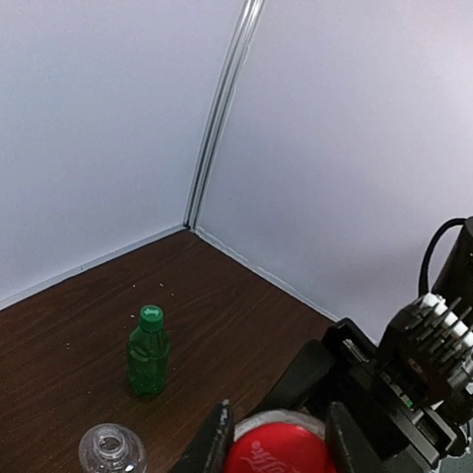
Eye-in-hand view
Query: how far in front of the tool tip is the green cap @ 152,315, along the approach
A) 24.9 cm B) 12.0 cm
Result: A
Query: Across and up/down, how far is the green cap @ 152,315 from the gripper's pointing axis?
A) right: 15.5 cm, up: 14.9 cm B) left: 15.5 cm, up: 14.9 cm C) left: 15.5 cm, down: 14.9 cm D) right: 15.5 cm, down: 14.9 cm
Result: C
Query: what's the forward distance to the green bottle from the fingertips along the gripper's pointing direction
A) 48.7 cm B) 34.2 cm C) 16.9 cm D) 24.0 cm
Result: D
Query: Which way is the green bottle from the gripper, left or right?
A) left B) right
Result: A
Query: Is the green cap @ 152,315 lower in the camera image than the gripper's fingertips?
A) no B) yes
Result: A
